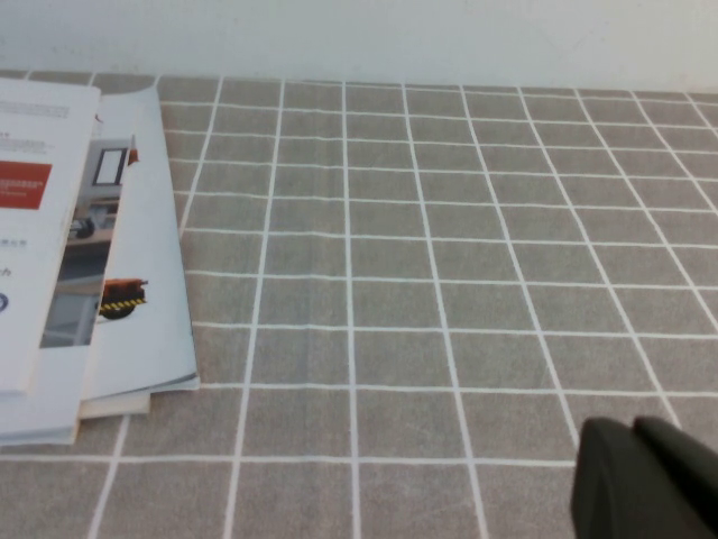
[INFO] the surface at (86, 419) observed depth: 11.3 inches
[INFO] depth to the surface at (425, 92): 21.6 inches
[INFO] closer to viewer the surface at (99, 179) vs the surface at (522, 435): The surface at (522, 435)
